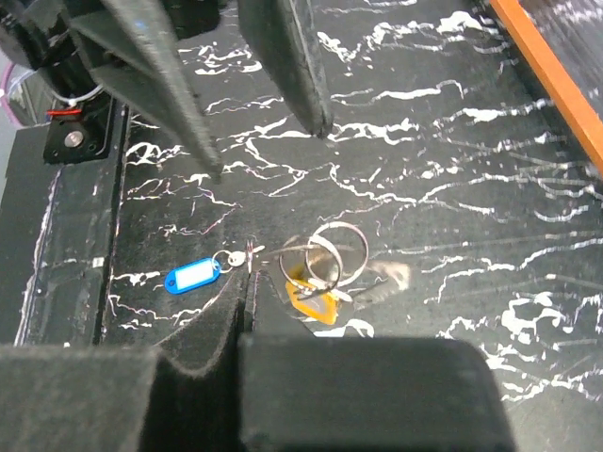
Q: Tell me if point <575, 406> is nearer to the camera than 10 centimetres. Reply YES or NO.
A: NO
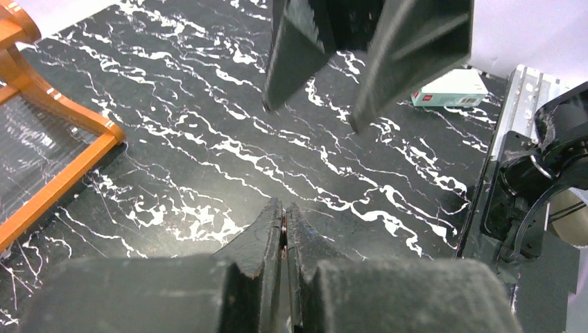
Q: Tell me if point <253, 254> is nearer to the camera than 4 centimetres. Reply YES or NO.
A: NO
